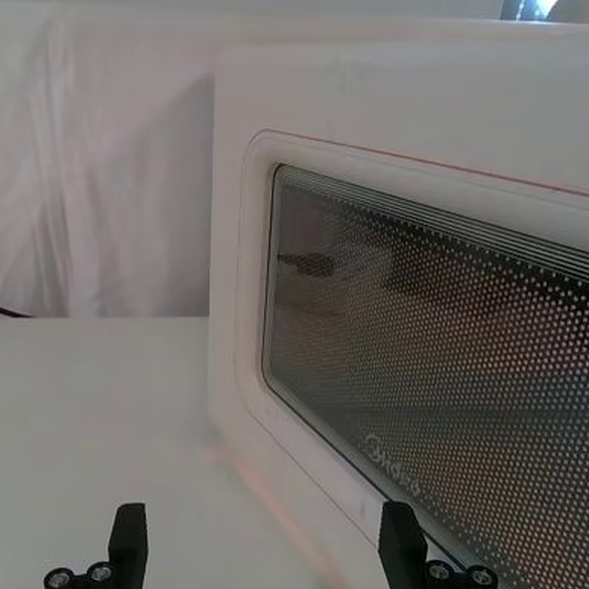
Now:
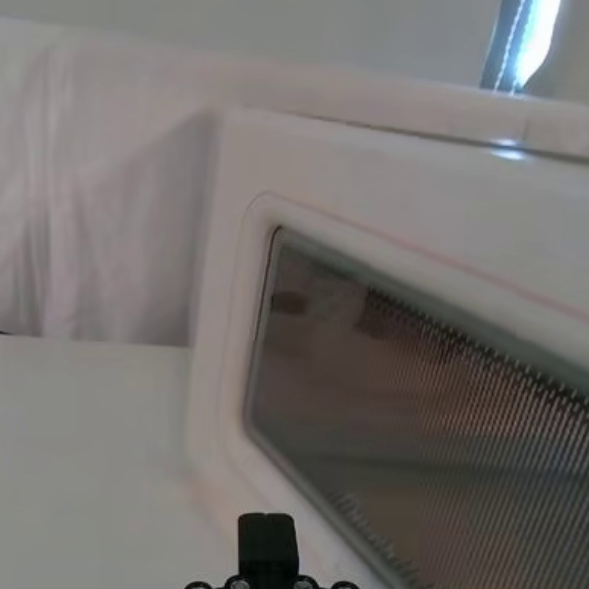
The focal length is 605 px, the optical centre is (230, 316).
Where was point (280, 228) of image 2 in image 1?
[280, 166]
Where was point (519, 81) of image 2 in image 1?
[542, 10]
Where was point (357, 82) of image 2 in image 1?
[364, 26]
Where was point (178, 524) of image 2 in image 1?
[206, 484]
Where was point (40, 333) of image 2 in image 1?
[65, 314]
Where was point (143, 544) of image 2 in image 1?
[171, 505]
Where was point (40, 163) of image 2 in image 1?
[49, 143]
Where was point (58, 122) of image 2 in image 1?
[63, 100]
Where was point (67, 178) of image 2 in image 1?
[78, 156]
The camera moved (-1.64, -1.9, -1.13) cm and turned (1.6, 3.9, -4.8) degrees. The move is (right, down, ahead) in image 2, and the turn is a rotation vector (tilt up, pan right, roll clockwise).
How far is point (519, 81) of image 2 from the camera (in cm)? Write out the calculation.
Match in image 1: (542, 10)
Lens distortion: small
With the camera's turn undone = (542, 10) rotated by (-1.6, -3.9, 4.8) degrees = (510, 65)
Parallax in y = 65 - 81 = -16 px
Pixels from centre = 65 - 316 = -251 px
Depth = (focal length * move down - pixels from centre * move ahead) / parallax = (605 * (-1.9) - (-251) * (-1.13)) / (-16) = (-1149.5 - 283.63) / (-16) = -1433.13 / (-16) = 89.6 cm
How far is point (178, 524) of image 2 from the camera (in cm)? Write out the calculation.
Match in image 1: (206, 484)
Lens distortion: small
With the camera's turn undone = (206, 484) rotated by (-1.6, -3.9, 4.8) degrees = (149, 499)
Parallax in x = 149 - 178 = -29 px
Pixels from centre = 149 - 230 = -81 px
Depth = (focal length * move right - pixels from centre * move ahead) / parallax = (605 * (-1.64) - (-81) * (-1.13)) / (-29) = (-992.2 - 91.53) / (-29) = -1083.73 / (-29) = 37.4 cm
